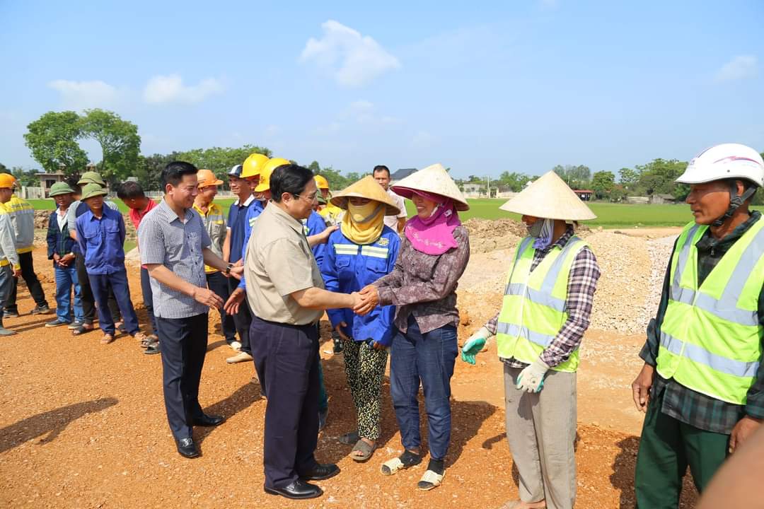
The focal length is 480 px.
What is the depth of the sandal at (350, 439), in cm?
424.2
